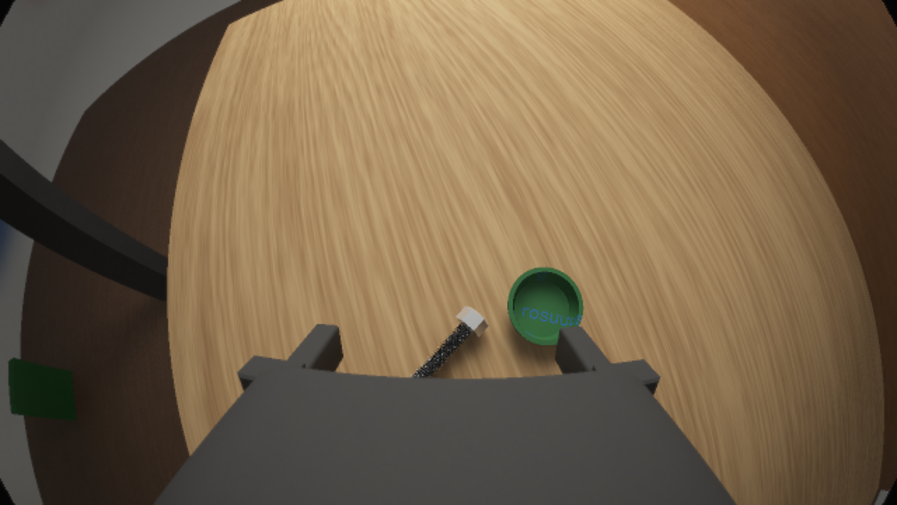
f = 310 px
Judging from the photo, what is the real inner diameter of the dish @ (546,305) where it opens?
2.0 in.
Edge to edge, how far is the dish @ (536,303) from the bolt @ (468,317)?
0.6 in.
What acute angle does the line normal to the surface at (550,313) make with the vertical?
0 degrees.
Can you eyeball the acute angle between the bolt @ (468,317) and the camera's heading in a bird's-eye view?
43 degrees.
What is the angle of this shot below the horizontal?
69 degrees.
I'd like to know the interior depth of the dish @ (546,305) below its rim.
0.5 in.
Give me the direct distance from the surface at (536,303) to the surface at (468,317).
2.1 in.
